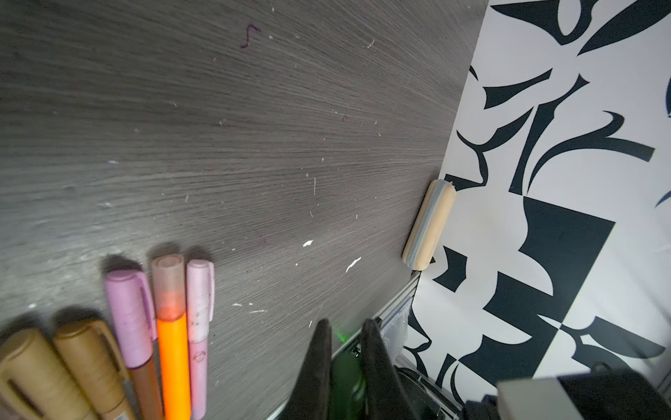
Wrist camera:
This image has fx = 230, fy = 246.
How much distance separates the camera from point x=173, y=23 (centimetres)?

11.3 cm

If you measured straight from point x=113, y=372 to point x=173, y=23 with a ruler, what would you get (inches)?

7.1 in

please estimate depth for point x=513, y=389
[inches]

3.4 in

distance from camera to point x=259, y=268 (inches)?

8.0 in

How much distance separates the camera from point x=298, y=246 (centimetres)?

23.2 cm

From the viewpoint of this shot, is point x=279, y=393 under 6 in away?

no

